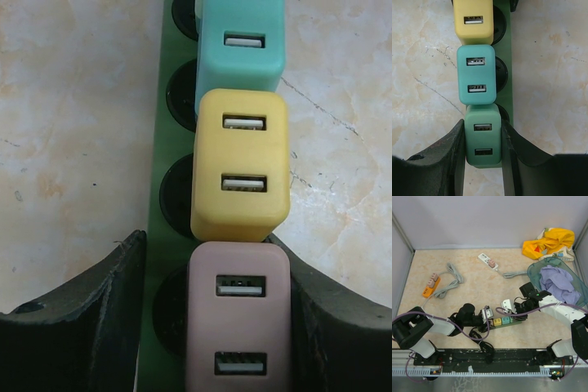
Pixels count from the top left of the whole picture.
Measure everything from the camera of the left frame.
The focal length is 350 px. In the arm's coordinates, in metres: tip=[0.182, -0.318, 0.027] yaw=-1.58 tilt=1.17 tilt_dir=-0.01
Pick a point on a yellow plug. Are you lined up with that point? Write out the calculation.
Yellow plug: pixel (239, 168)
Spot straight below the gripper: (204, 241)
Offset right in the picture ≈ 0.011 m
Offset up in the picture ≈ 0.009 m
Picture right, in the arm's axes = (cos(yaw), sin(yaw)) = (cos(-1.58), sin(-1.58)) = (-0.009, -1.000)
Picture up, in the arm's axes = (-sin(yaw), cos(yaw)) = (1.000, -0.009)
Move = offset right × picture right + offset up × picture up = 0.011 × (-0.009, -1.000) + 0.009 × (1.000, -0.009) = (0.009, -0.011) m
New position = tip + move = (0.182, -0.318) + (0.009, -0.011) = (0.191, -0.329) m
Distance to move = √(0.009² + (-0.011)²) = 0.014 m
Lined up (within 0.02 m)? 0.014 < 0.02, so yes
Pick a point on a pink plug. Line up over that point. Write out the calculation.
Pink plug: pixel (239, 320)
Spot straight below the gripper: (204, 241)
Offset right in the picture ≈ 0.009 m
Offset up in the picture ≈ -0.029 m
Picture right, in the arm's axes = (cos(yaw), sin(yaw)) = (cos(-1.58), sin(-1.58)) = (-0.009, -1.000)
Picture up, in the arm's axes = (-sin(yaw), cos(yaw)) = (1.000, -0.009)
Move = offset right × picture right + offset up × picture up = 0.009 × (-0.009, -1.000) + (-0.029) × (1.000, -0.009) = (-0.029, -0.009) m
New position = tip + move = (0.182, -0.318) + (-0.029, -0.009) = (0.153, -0.327) m
Distance to move = √((-0.029)² + (-0.009)²) = 0.030 m
Lined up before moving (within 0.02 m)? 0.030 ≥ 0.02, so no
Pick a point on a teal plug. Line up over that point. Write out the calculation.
Teal plug: pixel (239, 45)
Spot straight below the gripper: (204, 241)
Offset right in the picture ≈ 0.012 m
Offset up in the picture ≈ 0.048 m
Picture right, in the arm's axes = (cos(yaw), sin(yaw)) = (cos(-1.58), sin(-1.58)) = (-0.009, -1.000)
Picture up, in the arm's axes = (-sin(yaw), cos(yaw)) = (1.000, -0.009)
Move = offset right × picture right + offset up × picture up = 0.012 × (-0.009, -1.000) + 0.048 × (1.000, -0.009) = (0.048, -0.012) m
New position = tip + move = (0.182, -0.318) + (0.048, -0.012) = (0.230, -0.330) m
Distance to move = √(0.048² + (-0.012)²) = 0.049 m
Lined up before moving (within 0.02 m)? 0.049 ≥ 0.02, so no
